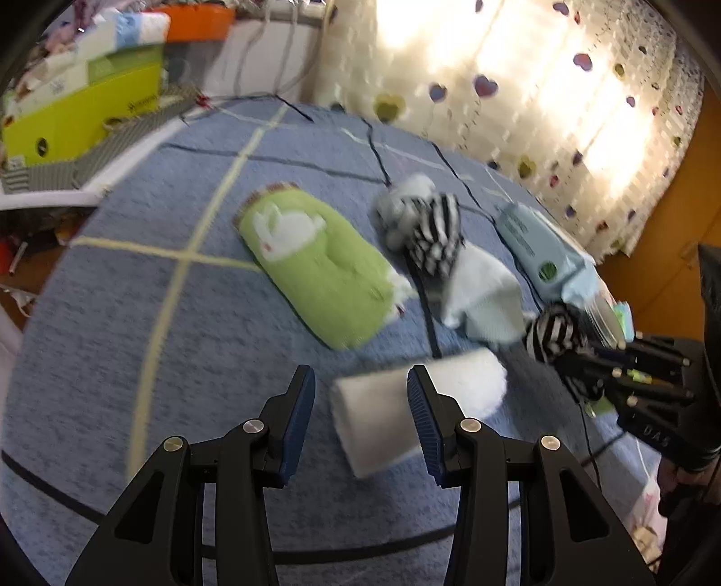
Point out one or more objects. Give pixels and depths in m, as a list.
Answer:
- rabbit [320,270]: 0.145 m
- white rolled towel [459,383]: 0.131 m

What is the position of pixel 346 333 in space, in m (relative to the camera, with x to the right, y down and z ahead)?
(-0.006, 0.016, 0.137)

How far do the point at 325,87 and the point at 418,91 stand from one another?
19.8cm

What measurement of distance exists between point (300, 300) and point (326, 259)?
26 mm

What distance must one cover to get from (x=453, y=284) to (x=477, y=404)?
8.1 centimetres

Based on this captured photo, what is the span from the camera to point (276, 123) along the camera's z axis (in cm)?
33.4

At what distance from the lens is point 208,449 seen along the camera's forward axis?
0.212 feet

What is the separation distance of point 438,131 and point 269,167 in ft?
1.626

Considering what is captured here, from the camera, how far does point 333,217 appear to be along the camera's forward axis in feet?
0.537

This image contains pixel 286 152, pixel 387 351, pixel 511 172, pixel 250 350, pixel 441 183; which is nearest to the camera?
pixel 250 350

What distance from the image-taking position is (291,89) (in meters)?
0.461

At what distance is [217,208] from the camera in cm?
18.6

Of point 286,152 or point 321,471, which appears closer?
point 321,471

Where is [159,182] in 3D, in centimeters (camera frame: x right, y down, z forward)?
(-17.7, -10.7, 18.2)

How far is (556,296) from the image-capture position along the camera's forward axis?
24.7cm

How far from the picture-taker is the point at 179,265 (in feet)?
0.473

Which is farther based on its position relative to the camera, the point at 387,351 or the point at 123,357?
the point at 387,351

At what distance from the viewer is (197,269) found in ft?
0.485
